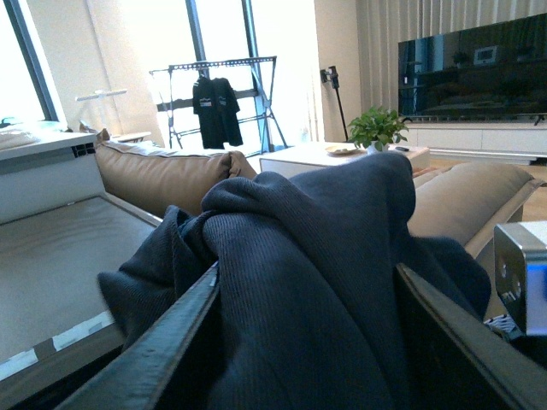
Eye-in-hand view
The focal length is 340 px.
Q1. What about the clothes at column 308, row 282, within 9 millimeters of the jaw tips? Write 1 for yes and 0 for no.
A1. 0

